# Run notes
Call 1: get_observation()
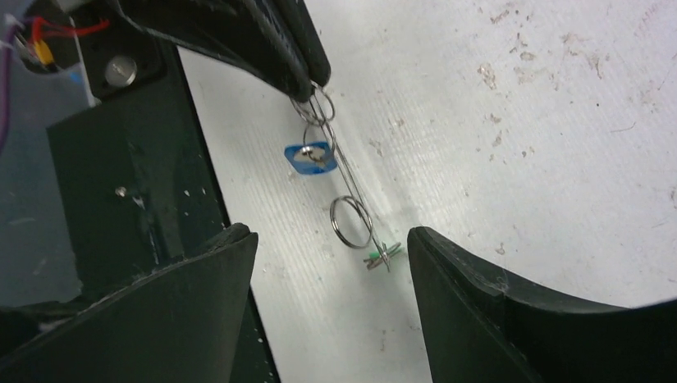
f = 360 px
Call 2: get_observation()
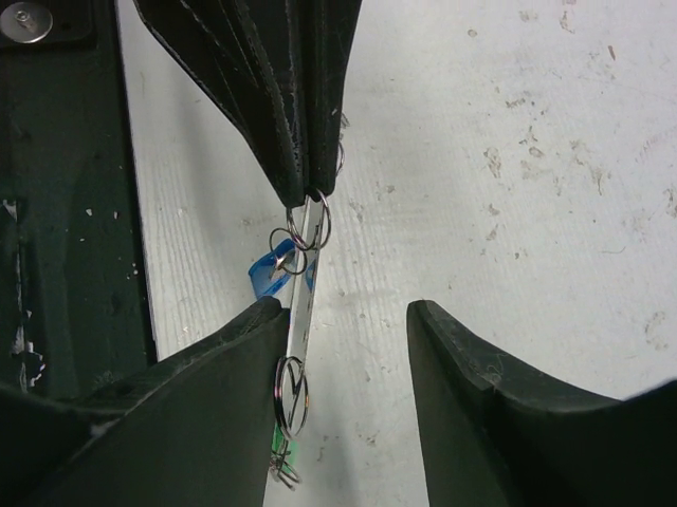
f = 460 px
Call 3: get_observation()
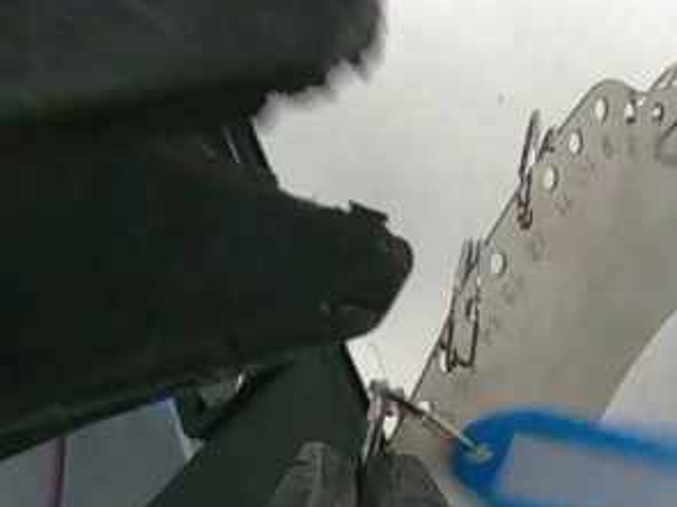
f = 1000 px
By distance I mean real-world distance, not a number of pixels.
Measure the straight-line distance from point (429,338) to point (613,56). ~0.105 m
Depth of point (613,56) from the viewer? ~0.307 m
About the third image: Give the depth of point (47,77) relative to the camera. ~0.079 m
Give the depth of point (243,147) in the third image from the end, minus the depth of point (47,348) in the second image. 0.038 m
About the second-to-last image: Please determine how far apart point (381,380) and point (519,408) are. ~0.210 m
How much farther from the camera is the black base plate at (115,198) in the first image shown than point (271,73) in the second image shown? 0.180 m
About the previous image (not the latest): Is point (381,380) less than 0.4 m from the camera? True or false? True
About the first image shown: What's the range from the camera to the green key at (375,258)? ~0.258 m
